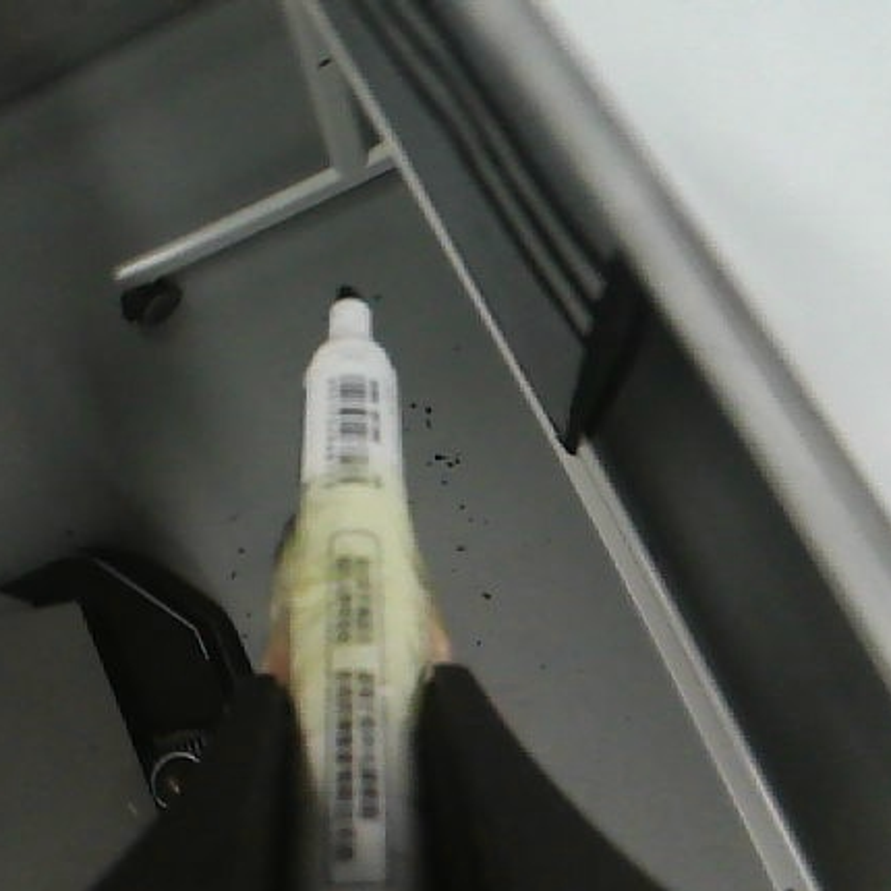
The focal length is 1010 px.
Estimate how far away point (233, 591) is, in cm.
106.6
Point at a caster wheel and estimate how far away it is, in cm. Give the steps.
Position in the image: (148, 305)
Endpoints: (123, 313), (180, 295)
Apparent span = sqrt((180 - 123)^2 + (313 - 295)^2) = 60 px
Physical span ≈ 6.8 cm
Depth = focal length * physical span / apparent span = 1010 * 6.8 / 60 = 114.5 cm
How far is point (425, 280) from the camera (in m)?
1.114
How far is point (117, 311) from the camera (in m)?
1.154
